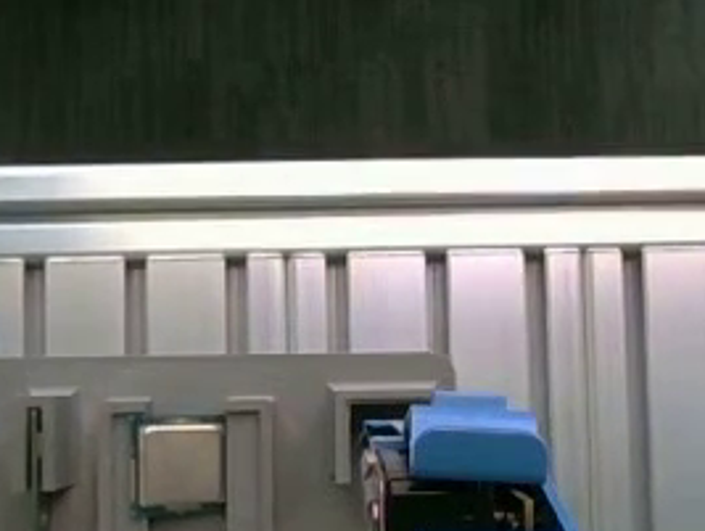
Of the point at (101, 22) and the point at (619, 178), the shallower in depth is the point at (619, 178).
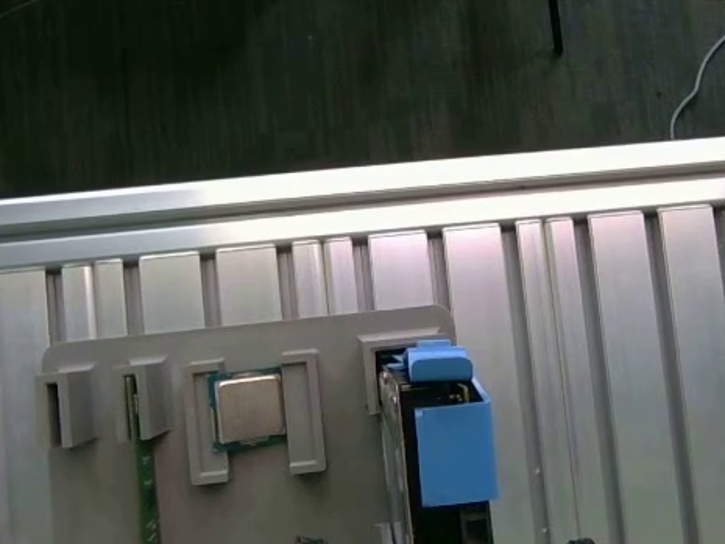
Of the point at (515, 83) and the point at (654, 245), the shallower in depth is the point at (654, 245).
